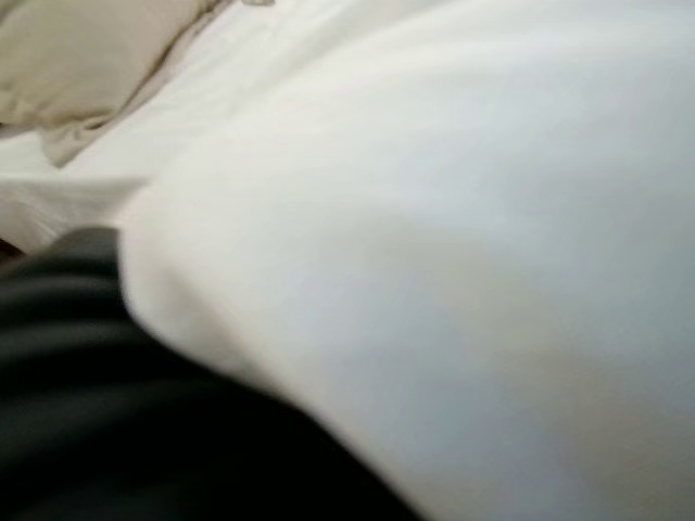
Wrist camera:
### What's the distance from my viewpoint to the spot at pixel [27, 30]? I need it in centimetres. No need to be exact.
The spot at pixel [27, 30] sits about 39 cm away.

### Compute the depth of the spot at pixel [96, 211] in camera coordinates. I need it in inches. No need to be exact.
Somewhere near 15 in.

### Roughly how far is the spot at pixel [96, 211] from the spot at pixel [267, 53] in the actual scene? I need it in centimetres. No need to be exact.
Best guess: 28 cm.

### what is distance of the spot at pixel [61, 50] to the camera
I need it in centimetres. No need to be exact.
Somewhere near 40 cm.

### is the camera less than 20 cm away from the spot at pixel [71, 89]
No

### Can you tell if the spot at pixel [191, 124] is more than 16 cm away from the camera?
Yes

